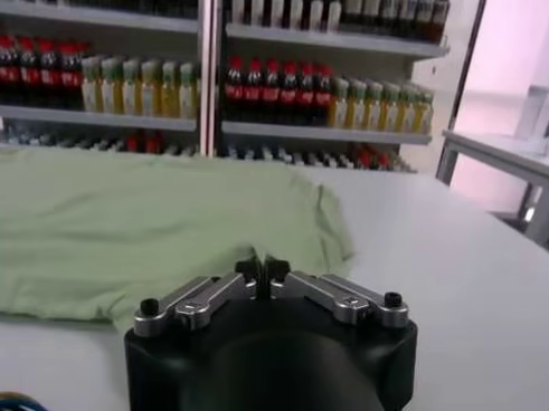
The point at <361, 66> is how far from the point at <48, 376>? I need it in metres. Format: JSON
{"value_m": 1.81}

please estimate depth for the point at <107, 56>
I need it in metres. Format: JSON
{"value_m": 1.54}

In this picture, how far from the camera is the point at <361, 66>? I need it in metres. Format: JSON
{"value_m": 1.76}

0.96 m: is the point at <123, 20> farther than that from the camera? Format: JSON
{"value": true}

